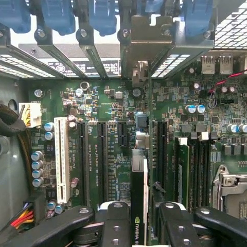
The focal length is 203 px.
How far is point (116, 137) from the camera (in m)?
0.21
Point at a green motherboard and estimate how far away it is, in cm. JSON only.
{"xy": [94, 103], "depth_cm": 20.9}
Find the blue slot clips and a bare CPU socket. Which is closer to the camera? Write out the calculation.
Blue slot clips: at (102, 16), depth ≈ 8.7 cm
Bare CPU socket: at (246, 193), depth ≈ 22.0 cm
Compare the depths: 8.7 < 22.0
Closer to the camera: blue slot clips
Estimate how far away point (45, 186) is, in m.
0.21
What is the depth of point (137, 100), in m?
0.21
